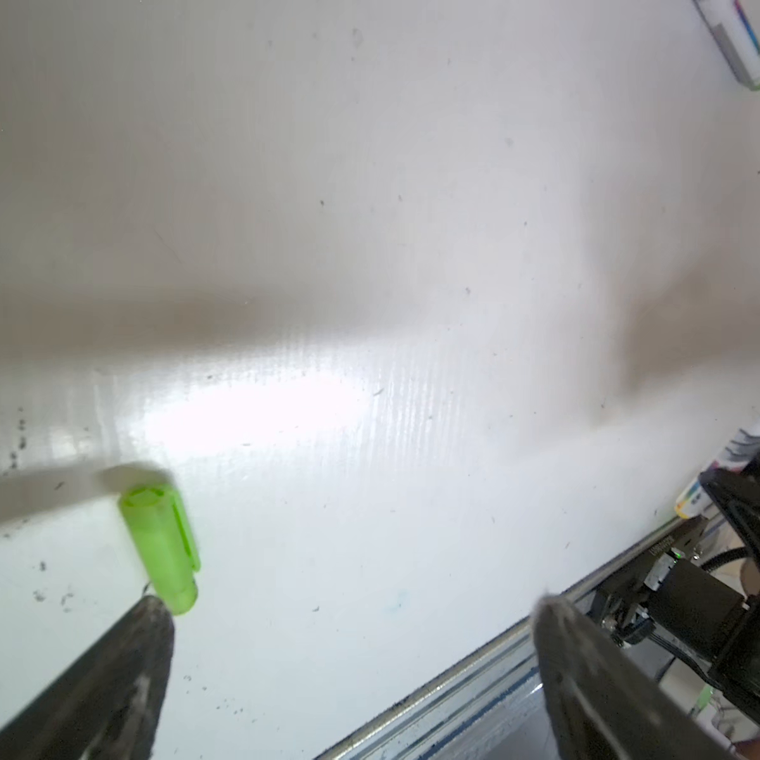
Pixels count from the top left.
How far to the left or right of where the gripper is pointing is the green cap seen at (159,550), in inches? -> left: 2.1 in
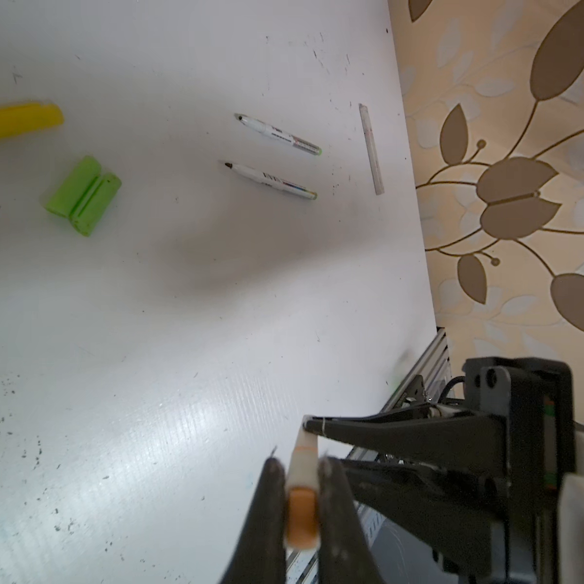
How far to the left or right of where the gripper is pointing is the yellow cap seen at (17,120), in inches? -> left: 6.1 in
